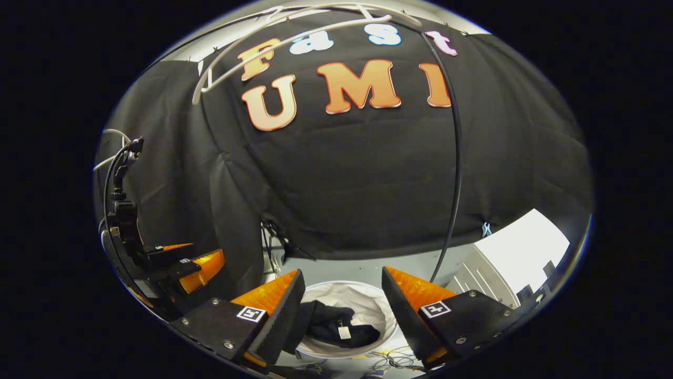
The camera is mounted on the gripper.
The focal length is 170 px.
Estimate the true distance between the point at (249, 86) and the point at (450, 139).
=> 1.158 meters
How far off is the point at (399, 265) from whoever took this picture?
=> 1.051 meters
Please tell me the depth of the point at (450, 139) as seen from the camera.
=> 0.680 meters
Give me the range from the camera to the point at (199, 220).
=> 0.761 meters
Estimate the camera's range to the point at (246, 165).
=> 0.910 meters
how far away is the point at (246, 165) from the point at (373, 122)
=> 0.774 meters
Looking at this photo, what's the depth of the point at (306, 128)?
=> 0.768 meters
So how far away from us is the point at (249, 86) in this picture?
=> 0.673 meters
